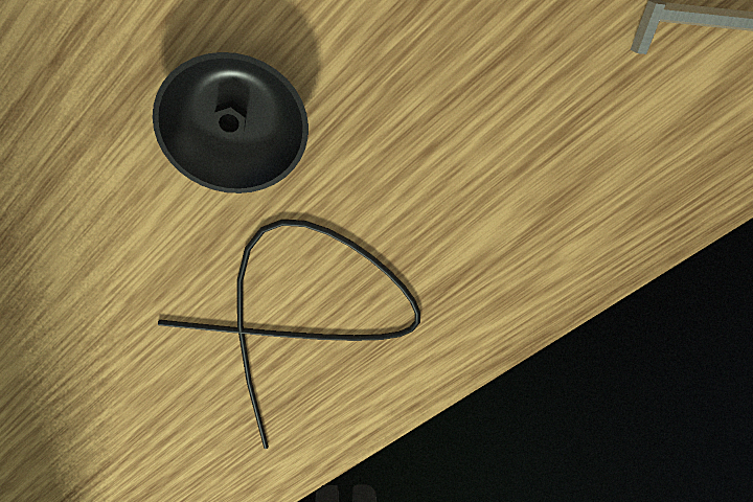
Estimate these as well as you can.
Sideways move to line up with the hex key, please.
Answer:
right by 16.8 cm
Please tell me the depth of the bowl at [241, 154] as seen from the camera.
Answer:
37.8 cm
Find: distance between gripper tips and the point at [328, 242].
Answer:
30.4 cm
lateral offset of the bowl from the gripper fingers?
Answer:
left by 5.5 cm
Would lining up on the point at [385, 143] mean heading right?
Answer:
yes
